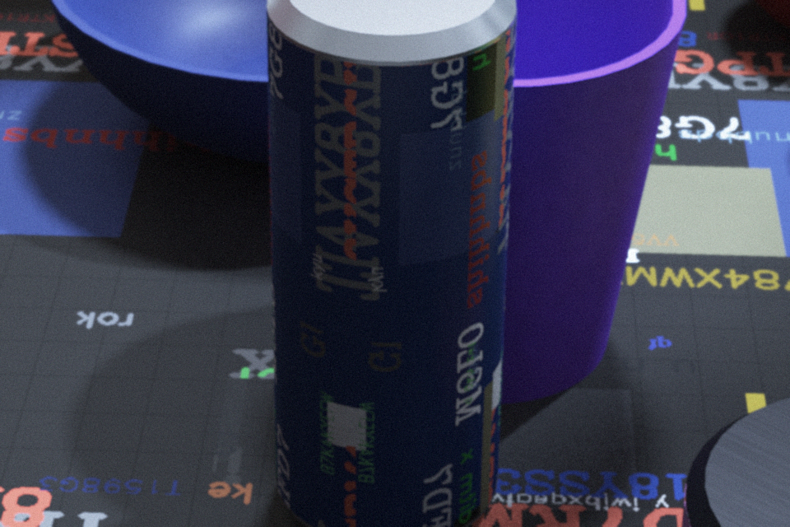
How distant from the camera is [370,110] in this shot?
1.635 ft

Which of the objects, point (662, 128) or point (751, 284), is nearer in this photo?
point (751, 284)

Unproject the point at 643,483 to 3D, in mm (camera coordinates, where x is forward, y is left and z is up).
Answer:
(587, -60, -53)

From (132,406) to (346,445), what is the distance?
0.087 metres

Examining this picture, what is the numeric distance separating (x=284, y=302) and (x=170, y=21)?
0.803 feet

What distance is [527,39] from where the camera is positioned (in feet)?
2.087

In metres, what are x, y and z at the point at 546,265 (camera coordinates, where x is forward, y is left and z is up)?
(0.588, -0.037, -0.001)

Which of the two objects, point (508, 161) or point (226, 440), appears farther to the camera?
point (226, 440)

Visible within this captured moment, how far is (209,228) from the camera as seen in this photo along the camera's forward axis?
2.249 ft

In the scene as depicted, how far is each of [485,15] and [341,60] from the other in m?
0.032

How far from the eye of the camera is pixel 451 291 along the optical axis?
20.71 inches

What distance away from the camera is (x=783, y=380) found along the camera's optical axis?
2.050 feet

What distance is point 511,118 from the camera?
524 millimetres

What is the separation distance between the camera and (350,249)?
518 millimetres

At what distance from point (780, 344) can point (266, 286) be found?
0.139 meters

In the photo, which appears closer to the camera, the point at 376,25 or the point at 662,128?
the point at 376,25

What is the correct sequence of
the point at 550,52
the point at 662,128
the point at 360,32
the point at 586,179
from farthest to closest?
the point at 662,128, the point at 550,52, the point at 586,179, the point at 360,32

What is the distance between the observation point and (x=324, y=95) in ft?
1.642

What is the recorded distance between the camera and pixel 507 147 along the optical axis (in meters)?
0.524

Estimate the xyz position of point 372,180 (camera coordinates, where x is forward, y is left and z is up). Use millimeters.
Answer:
(507, 5, 17)

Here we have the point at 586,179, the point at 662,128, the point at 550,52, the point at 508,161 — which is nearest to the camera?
the point at 508,161

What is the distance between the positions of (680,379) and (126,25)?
22.6 cm
